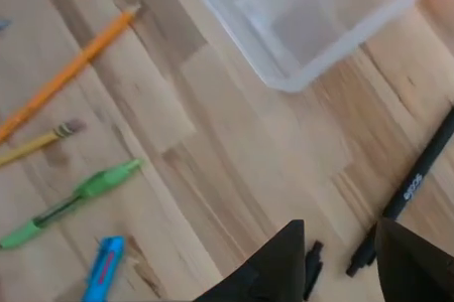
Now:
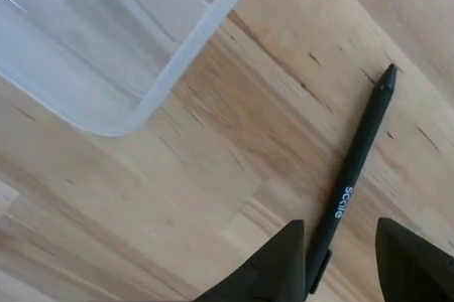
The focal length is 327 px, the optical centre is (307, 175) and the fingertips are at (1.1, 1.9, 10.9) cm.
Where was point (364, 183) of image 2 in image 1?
[432, 180]
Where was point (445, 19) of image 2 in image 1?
out of view
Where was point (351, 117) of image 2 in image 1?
[430, 127]
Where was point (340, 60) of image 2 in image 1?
[430, 86]
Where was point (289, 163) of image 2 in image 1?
[377, 151]
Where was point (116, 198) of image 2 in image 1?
[251, 147]
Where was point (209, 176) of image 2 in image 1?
[317, 147]
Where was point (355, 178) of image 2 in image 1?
[425, 172]
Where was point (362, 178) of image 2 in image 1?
[431, 174]
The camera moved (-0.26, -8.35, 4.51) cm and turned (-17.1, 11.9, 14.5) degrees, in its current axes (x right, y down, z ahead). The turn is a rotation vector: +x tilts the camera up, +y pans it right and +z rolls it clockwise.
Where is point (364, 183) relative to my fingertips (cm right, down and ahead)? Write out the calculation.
Match in image 1: (432, 180)
Lens distortion: small
Corrected for the turn = (432, 180) rotated by (17.1, -11.9, -14.5) degrees = (349, 60)
Disparity in y = 60 - 183 = -123 px
Pixels from centre = 60 - 175 = -115 px
Depth = (focal length * move down - pixels from centre * move ahead) / disparity = (327 * (-8.35) - (-115) * 4.51) / (-123) = (-2730.45 - (-518.65)) / (-123) = -2211.8 / (-123) = 18.0 cm
Right of the camera = (x - centre x) * depth / focal length = (364 - 307) * 18.0 / 327 = 3.1 cm
Down from the camera = (y - centre y) * depth / focal length = (183 - 175) * 18.0 / 327 = 0.4 cm
From the fingertips = (right, down, depth) - fingertips = (3.1, 0.4, 18.0) - (1.1, 1.9, 10.9) = (2.0, -1.5, 7.1) cm
Between the fingers? no
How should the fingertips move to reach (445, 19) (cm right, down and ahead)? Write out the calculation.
Match in image 1: out of view, so can't triangulate
Estimated depth ~ 16.1 cm
Right of the camera ~ 6.9 cm
Down from the camera ~ -7.8 cm
From the fingertips = (right, down, depth) - fingertips = (6.9, -7.8, 16.1) - (1.1, 1.9, 10.9) = (5.8, -9.7, 5.2) cm
Between the fingers? no
